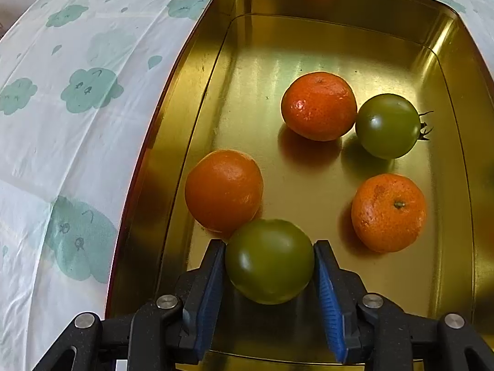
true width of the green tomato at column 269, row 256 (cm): 3.5
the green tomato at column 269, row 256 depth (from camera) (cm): 10.1
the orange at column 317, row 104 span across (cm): 3.9
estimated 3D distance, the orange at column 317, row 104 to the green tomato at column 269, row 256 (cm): 7.7
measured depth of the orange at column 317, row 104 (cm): 13.5
